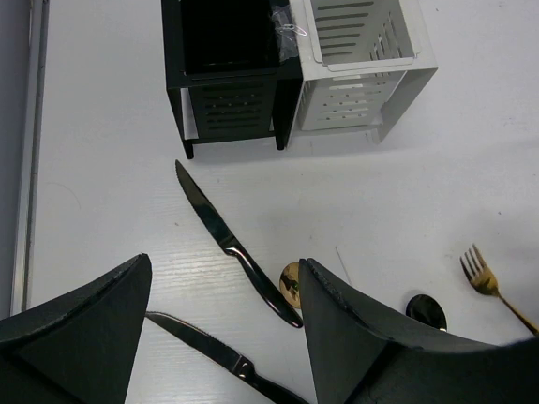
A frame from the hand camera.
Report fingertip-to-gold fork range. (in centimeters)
About 34.1 centimeters straight-line.

